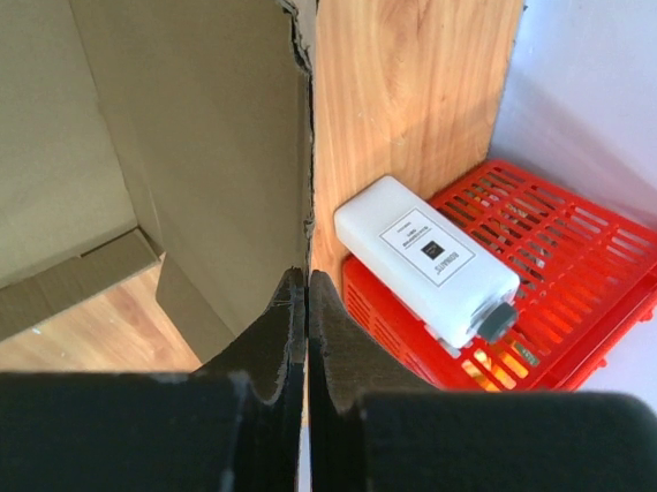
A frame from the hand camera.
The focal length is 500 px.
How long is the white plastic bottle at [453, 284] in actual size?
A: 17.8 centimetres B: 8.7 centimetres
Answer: A: 17.8 centimetres
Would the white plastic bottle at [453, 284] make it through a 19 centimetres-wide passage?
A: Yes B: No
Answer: A: Yes
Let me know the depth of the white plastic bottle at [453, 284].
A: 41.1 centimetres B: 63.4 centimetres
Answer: A: 41.1 centimetres
